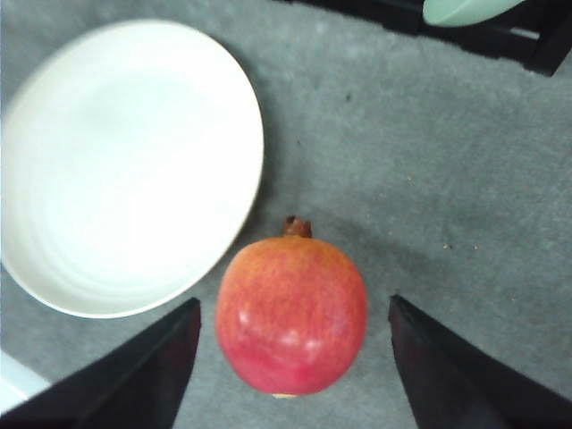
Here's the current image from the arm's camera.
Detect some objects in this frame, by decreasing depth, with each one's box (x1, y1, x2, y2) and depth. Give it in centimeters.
white plate: [2, 21, 263, 317]; 29.0 cm
red pomegranate: [215, 216, 366, 395]; 17.2 cm

